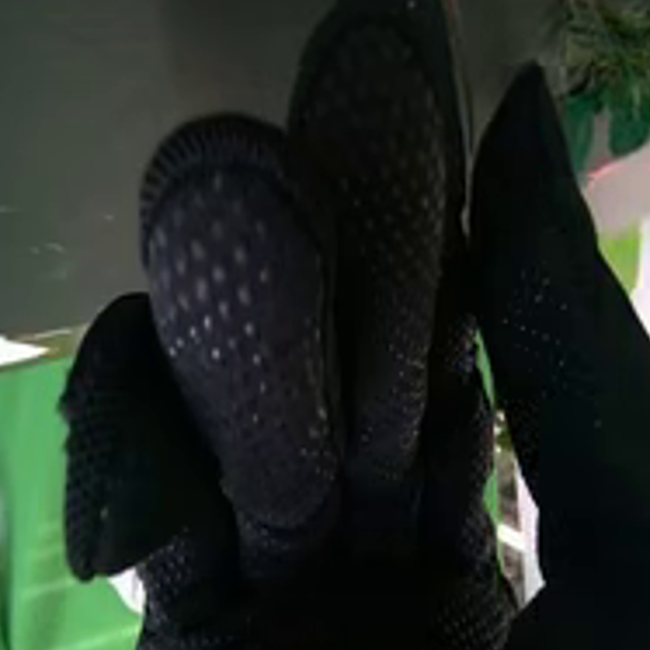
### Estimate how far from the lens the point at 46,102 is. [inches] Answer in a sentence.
I'd say 4.3 inches.

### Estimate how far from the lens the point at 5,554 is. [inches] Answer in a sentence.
I'd say 44.1 inches.

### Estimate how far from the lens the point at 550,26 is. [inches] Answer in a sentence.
I'd say 4.9 inches.

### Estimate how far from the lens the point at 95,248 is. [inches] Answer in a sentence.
I'd say 7.6 inches.

